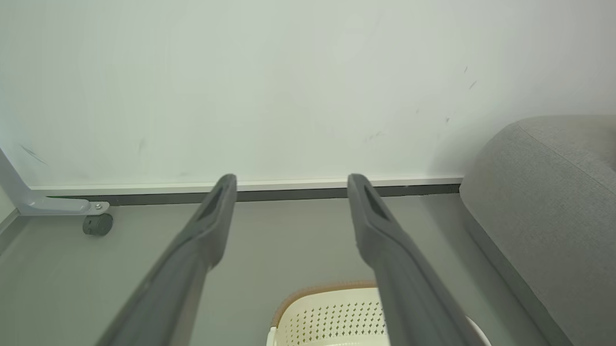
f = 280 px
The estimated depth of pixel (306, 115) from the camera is 65.8 cm.
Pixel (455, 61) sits 63.2 cm from the camera.
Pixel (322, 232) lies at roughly 72.7 cm from the camera.
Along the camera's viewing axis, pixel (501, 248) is 58.1 cm out.
